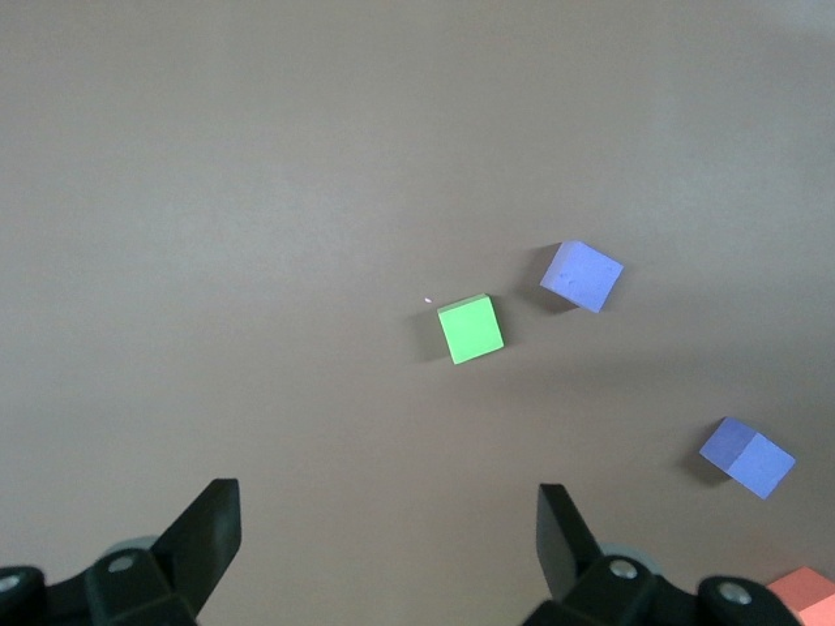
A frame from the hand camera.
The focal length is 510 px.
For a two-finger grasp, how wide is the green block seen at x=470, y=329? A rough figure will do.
Around 6 cm across.
